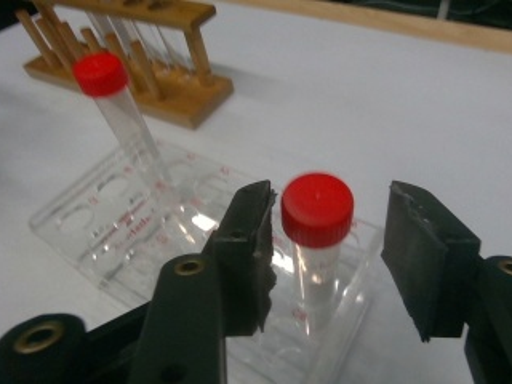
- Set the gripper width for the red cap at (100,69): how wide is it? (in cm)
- I'd put it at 2.0cm.
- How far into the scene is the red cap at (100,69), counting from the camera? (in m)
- 0.150m, roughly.
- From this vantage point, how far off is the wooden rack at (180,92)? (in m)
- 0.332m or so.
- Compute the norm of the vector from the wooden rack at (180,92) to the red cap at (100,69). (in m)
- That's roughly 0.189m.
